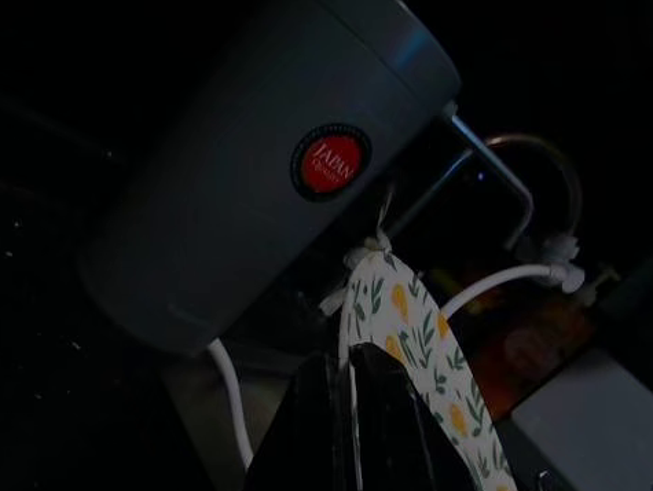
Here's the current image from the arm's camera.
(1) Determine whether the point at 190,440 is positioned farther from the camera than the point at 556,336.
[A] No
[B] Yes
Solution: [A] No
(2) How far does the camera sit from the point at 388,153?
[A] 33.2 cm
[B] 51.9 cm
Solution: [A] 33.2 cm
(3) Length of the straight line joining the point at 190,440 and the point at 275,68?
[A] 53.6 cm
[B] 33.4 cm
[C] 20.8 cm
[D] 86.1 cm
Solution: [C] 20.8 cm
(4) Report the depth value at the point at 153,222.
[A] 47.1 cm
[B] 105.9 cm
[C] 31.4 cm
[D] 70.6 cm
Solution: [C] 31.4 cm
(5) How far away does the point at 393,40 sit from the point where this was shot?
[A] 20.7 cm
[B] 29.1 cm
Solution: [B] 29.1 cm
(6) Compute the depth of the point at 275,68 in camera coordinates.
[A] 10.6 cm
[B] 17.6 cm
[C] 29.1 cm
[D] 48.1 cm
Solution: [C] 29.1 cm
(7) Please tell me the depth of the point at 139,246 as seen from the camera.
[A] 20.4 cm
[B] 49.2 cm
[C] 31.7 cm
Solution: [C] 31.7 cm
